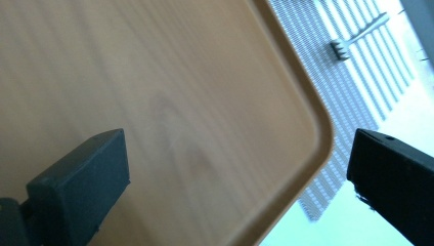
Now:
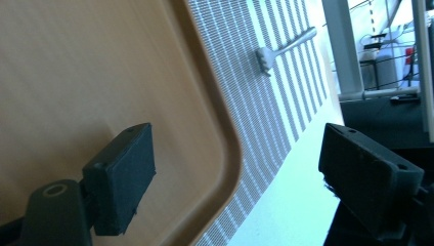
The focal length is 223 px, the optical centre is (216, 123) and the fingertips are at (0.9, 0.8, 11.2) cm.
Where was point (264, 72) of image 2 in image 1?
[340, 58]
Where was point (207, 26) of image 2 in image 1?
[287, 28]
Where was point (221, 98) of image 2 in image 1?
[310, 83]
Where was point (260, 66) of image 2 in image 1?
[336, 55]
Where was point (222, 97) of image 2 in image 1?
[310, 80]
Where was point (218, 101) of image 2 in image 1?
[307, 84]
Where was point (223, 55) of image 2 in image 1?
[303, 50]
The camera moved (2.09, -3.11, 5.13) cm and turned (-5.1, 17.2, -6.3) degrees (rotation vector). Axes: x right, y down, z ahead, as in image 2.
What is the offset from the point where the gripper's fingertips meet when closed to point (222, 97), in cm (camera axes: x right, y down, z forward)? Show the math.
In image 1: (310, 80)
Lens distortion: small
With the camera's turn undone = (310, 80) rotated by (5.1, -17.2, 6.3) degrees = (244, 70)
Parallax in y = 70 - 97 = -27 px
Pixels from centre = 70 - 123 = -53 px
Depth = (focal length * move down - pixels from centre * move ahead) / parallax = (223 * (-3.11) - (-53) * 5.13) / (-27) = (-693.53 - (-271.89)) / (-27) = -421.64 / (-27) = 15.6 cm
Right of the camera = (x - centre x) * depth / focal length = (222 - 216) * 15.6 / 223 = 0.4 cm
Down from the camera = (y - centre y) * depth / focal length = (97 - 123) * 15.6 / 223 = -1.8 cm
Offset = (right, down, depth) - fingertips = (0.4, -1.8, 15.6) - (0.9, 0.8, 11.2) = (-0.5, -2.6, 4.4) cm
Between the fingers? no
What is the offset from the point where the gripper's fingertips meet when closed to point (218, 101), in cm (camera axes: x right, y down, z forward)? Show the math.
In image 1: (307, 84)
Lens distortion: small
With the camera's turn undone = (307, 84) rotated by (5.1, -17.2, 6.3) degrees = (241, 73)
Parallax in y = 73 - 101 = -28 px
Pixels from centre = 73 - 123 = -50 px
Depth = (focal length * move down - pixels from centre * move ahead) / parallax = (223 * (-3.11) - (-50) * 5.13) / (-28) = (-693.53 - (-256.5)) / (-28) = -437.03 / (-28) = 15.6 cm
Right of the camera = (x - centre x) * depth / focal length = (218 - 216) * 15.6 / 223 = 0.1 cm
Down from the camera = (y - centre y) * depth / focal length = (101 - 123) * 15.6 / 223 = -1.5 cm
Offset = (right, down, depth) - fingertips = (0.1, -1.5, 15.6) - (0.9, 0.8, 11.2) = (-0.8, -2.3, 4.4) cm
Between the fingers? no
